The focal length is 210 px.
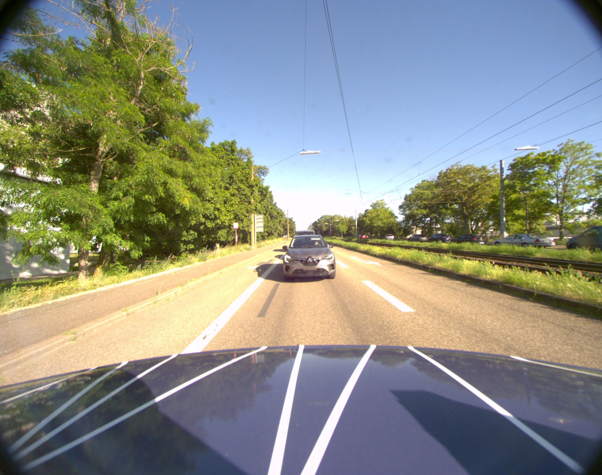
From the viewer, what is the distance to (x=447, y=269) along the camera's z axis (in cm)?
767

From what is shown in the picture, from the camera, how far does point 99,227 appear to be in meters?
7.22

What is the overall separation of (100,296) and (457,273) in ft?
36.4

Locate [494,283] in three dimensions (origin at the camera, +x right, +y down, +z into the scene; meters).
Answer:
(5.31, 1.21, 5.84)

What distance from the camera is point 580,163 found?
24.9m

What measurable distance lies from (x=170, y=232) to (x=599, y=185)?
3960 cm

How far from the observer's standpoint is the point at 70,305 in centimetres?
545

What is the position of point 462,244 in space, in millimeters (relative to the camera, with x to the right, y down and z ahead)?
(13889, 376, 18283)

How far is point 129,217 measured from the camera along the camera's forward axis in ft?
26.4

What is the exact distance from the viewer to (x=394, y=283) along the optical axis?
706 cm

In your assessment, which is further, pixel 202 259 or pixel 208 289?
pixel 202 259

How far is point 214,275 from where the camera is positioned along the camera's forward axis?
9142 millimetres

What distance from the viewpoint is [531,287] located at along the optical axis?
4945 millimetres

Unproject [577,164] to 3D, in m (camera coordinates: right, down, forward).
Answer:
(30.24, -8.30, 23.22)

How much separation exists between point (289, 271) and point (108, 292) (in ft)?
19.1

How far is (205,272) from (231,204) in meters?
6.80

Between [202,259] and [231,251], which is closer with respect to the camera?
[202,259]

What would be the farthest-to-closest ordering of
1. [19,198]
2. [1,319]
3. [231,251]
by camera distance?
1. [231,251]
2. [19,198]
3. [1,319]

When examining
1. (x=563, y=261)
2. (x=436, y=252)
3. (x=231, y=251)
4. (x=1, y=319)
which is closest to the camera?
(x=1, y=319)

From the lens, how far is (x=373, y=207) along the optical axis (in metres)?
71.5

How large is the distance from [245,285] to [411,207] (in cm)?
4728

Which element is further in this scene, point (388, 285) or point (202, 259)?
point (202, 259)

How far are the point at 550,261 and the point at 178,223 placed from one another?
19394 mm
